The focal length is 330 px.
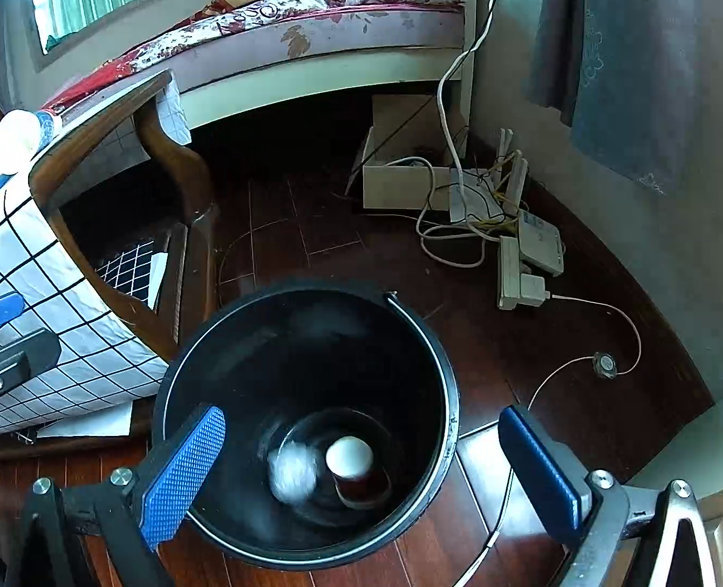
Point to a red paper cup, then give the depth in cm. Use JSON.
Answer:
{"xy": [350, 460], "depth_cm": 32.6}

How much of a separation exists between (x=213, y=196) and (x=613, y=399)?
2.930 ft

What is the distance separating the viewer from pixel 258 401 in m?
0.37

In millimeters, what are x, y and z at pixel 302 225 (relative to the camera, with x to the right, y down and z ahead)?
(-135, -159, 752)

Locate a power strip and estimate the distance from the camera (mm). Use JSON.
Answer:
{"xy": [518, 275], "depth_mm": 528}

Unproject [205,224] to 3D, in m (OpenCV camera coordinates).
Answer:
(-0.333, -0.153, 0.648)

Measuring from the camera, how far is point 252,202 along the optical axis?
846 millimetres

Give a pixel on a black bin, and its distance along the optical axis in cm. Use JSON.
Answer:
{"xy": [167, 387], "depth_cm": 23.5}

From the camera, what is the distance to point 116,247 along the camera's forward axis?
25.51 inches

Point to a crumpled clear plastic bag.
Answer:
(292,471)

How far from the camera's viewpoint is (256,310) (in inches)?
11.70

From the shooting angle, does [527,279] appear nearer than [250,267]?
Yes

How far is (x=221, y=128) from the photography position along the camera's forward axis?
0.77 m

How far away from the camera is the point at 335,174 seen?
2.931ft

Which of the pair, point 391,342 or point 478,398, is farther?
point 478,398

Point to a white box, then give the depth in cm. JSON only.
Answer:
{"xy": [400, 185], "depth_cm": 68.7}

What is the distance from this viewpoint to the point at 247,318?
0.976 ft

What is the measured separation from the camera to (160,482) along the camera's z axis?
6.1cm

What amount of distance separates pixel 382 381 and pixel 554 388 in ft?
0.96

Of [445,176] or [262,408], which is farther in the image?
[445,176]

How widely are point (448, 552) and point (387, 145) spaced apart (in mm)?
916

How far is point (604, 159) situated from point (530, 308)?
0.30 m

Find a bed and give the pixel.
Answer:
(330, 11)
